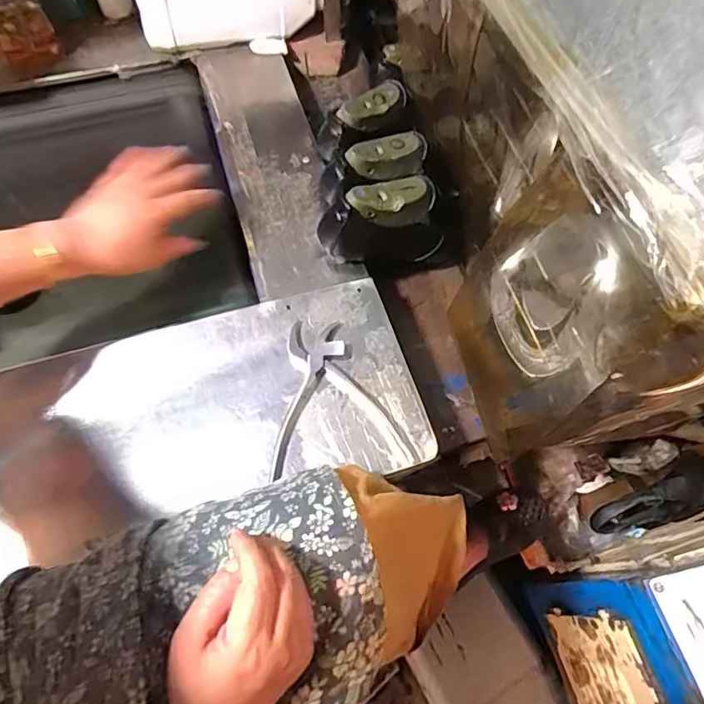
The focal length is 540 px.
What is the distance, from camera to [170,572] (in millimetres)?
405

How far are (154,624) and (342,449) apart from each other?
219 millimetres

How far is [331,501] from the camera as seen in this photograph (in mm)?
420

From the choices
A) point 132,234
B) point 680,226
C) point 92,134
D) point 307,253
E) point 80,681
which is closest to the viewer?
point 680,226

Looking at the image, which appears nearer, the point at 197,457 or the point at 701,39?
the point at 701,39

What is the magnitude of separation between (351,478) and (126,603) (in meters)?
0.186

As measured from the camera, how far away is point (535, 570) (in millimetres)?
1023

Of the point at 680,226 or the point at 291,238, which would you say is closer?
the point at 680,226

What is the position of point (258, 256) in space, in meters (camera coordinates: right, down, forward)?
(-0.113, -0.118, 0.649)

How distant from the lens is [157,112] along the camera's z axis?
797 millimetres

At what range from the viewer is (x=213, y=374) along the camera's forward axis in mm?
576

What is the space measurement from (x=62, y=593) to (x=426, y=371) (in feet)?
1.411

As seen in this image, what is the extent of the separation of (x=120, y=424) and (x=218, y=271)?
209mm

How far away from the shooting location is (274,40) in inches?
32.45

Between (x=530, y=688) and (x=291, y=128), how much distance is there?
3.493ft

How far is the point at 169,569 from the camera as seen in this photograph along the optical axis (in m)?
0.406

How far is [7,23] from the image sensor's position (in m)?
0.736

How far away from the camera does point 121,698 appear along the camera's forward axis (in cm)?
38.6

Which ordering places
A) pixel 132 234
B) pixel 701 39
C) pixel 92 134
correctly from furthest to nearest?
1. pixel 92 134
2. pixel 132 234
3. pixel 701 39

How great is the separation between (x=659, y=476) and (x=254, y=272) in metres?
0.739

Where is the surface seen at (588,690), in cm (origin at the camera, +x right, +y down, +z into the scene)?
(35.6, 50.5, 83.2)

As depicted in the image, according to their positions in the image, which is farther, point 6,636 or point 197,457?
point 197,457

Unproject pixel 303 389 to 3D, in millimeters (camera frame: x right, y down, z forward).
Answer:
(-51, 37, 572)
